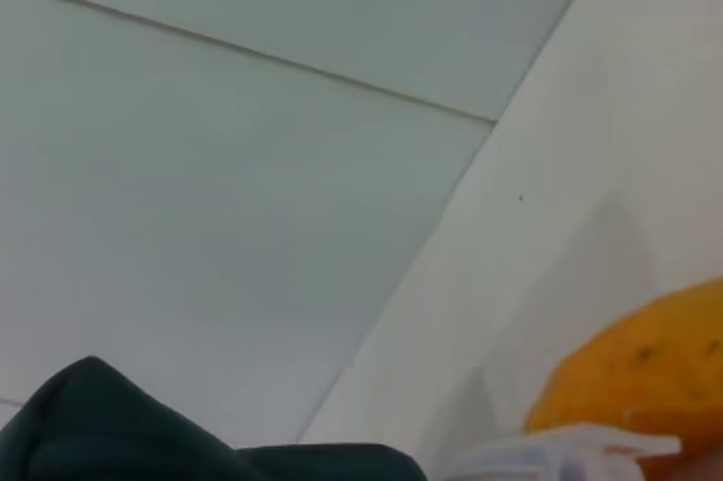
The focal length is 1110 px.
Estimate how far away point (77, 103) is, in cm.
59.6
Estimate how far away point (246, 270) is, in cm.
67.8
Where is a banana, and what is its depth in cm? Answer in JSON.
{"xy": [720, 360], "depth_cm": 26.1}
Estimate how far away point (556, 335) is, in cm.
42.6
